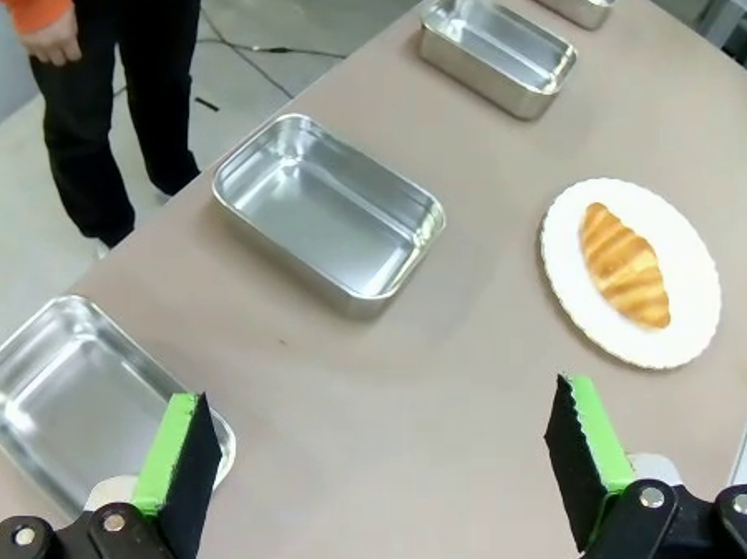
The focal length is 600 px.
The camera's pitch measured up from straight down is 31 degrees.
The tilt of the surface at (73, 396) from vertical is 87 degrees.
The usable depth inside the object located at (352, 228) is 1.9 inches.
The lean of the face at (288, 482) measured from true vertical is 90 degrees.
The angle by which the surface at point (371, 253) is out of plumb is 88 degrees.
